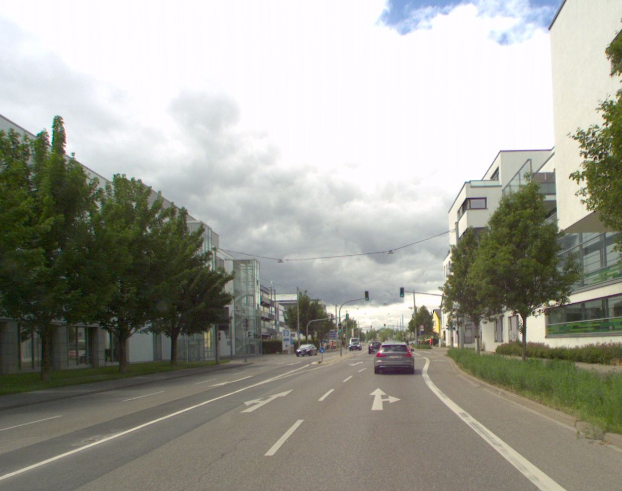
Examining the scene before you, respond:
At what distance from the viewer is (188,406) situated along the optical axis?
12261 millimetres

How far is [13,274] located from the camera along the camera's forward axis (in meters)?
19.4

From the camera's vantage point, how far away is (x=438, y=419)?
28.6 feet

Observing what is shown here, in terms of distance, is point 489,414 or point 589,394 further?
point 489,414

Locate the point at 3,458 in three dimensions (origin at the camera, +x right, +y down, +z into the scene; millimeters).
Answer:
(-4480, 3117, 7474)

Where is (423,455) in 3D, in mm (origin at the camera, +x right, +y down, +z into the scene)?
(1473, 2691, 5965)

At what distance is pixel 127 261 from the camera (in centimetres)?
2630

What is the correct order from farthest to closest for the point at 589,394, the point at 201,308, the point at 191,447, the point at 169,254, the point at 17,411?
the point at 201,308, the point at 169,254, the point at 17,411, the point at 589,394, the point at 191,447

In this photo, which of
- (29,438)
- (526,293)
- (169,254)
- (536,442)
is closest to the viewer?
(536,442)

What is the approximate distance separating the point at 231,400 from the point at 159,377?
1500cm

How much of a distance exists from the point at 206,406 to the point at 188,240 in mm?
27494

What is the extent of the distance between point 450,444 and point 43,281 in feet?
70.3

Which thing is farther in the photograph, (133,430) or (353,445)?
(133,430)

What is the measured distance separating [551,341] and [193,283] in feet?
85.1

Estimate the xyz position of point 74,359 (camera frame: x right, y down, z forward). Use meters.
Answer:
(-17.41, 8.61, 38.63)

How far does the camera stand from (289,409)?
422 inches

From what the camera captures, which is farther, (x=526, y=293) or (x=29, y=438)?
(x=526, y=293)

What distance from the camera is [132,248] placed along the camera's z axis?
3201 centimetres

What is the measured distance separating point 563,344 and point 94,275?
90.6ft

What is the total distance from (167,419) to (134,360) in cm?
3897

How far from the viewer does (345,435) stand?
7620 millimetres

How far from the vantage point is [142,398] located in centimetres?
1589

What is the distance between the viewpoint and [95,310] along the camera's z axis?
2533cm
